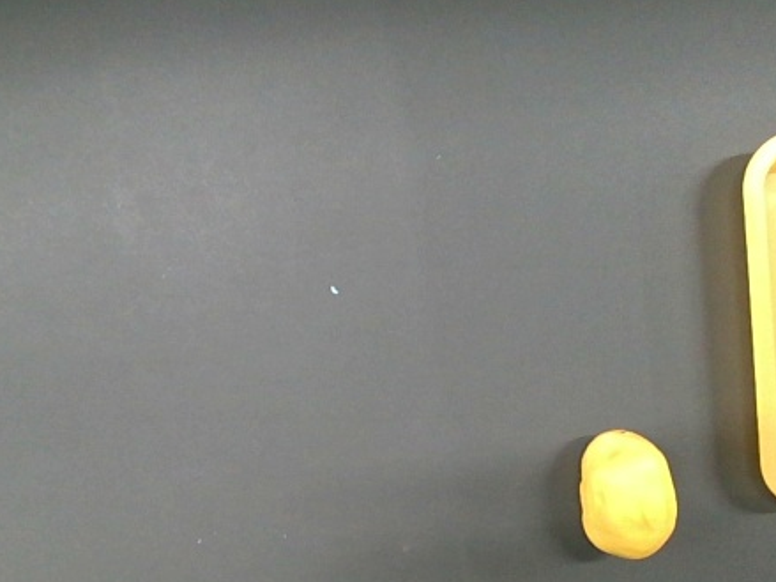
Q: What is the longest dimension of the potato (cm)?
A: ~8.9 centimetres
Q: Distance of the potato from the lens (cm)?
A: ~46.2 centimetres
